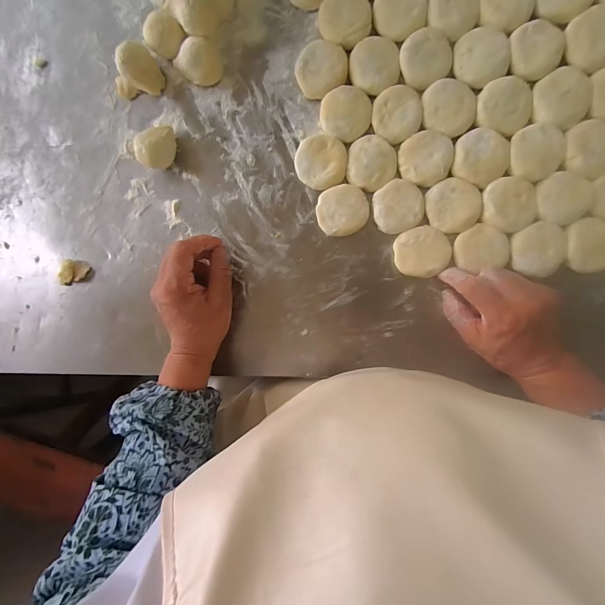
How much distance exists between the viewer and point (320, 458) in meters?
0.200

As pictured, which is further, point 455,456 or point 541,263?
point 541,263

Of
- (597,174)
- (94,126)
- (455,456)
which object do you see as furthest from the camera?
(94,126)

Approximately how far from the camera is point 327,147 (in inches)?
14.29

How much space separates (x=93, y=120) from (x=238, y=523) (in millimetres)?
464

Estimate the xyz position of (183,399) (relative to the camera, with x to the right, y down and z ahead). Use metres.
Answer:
(-0.119, 0.097, 0.325)

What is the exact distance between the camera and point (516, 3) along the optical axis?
1.094 ft

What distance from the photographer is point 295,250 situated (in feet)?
1.275

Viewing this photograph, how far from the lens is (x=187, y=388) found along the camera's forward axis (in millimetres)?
347

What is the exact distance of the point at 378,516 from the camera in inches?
6.18

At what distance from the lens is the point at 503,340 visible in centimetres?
32.2

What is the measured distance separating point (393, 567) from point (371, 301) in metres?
0.275

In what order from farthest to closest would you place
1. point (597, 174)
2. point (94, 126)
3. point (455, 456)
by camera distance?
point (94, 126) → point (597, 174) → point (455, 456)

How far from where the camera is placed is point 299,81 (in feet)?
1.188

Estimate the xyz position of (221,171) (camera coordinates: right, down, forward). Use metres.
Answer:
(-0.097, -0.157, 0.389)

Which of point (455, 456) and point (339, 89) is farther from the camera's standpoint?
point (339, 89)

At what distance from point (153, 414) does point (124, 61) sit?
1.214ft

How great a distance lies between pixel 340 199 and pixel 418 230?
0.094 metres

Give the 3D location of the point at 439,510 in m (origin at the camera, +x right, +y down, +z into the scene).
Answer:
(0.064, 0.098, 0.152)

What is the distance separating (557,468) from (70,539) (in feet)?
1.229

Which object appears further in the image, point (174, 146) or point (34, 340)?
point (34, 340)

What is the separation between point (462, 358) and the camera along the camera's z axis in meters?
0.379

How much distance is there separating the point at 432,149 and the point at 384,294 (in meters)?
0.165
